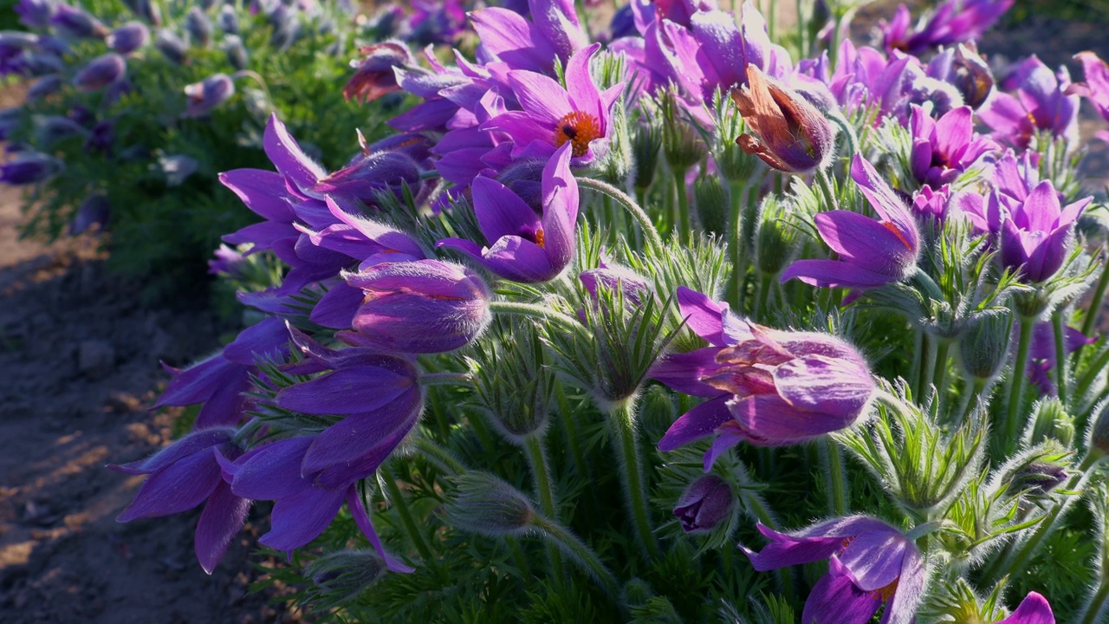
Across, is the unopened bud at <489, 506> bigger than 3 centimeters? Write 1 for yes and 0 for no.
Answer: 0
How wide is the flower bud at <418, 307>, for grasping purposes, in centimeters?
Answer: ~1.9 centimeters
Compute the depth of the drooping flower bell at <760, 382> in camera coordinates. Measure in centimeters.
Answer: ~26.0 centimeters
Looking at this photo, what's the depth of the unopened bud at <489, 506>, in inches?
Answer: ~12.0 inches
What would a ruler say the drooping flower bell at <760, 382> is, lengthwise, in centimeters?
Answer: ~4.4 centimeters
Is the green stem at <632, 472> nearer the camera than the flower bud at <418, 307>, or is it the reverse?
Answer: The flower bud
